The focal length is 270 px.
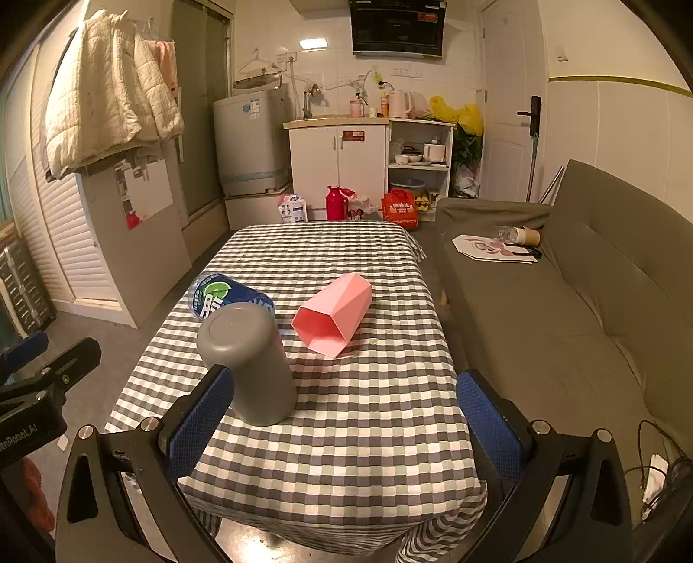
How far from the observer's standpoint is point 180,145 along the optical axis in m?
1.274

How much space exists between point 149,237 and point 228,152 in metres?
0.936

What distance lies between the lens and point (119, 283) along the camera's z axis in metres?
0.918

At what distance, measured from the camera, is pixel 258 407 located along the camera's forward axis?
201 mm

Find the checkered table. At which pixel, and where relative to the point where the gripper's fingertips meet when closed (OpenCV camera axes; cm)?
(347,433), offset (-0.1, 9.2, 8.5)

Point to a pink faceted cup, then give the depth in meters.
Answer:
(334, 314), 0.263 meters

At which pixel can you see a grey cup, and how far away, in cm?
(249, 364), 17.6 cm

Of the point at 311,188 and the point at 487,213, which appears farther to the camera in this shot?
the point at 311,188

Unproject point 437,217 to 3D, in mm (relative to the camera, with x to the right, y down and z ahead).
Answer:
(383, -307, 1057)

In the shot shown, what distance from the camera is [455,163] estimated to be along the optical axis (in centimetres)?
186.1

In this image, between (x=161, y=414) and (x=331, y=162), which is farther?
(x=331, y=162)

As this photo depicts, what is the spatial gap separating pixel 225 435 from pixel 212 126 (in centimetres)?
217.6

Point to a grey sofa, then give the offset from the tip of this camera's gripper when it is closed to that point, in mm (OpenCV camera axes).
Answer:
(563,303), offset (700, 8, 525)

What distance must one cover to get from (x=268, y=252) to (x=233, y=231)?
66.94 inches

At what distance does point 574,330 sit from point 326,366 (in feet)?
2.403

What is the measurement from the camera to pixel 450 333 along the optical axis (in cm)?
97.2

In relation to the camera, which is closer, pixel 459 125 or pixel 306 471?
pixel 306 471

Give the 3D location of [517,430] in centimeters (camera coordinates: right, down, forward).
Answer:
(5.3, 4.3, 6.1)

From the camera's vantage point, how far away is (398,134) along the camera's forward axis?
182.1 cm

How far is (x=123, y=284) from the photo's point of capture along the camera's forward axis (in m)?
0.947

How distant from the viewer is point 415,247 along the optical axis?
620 mm
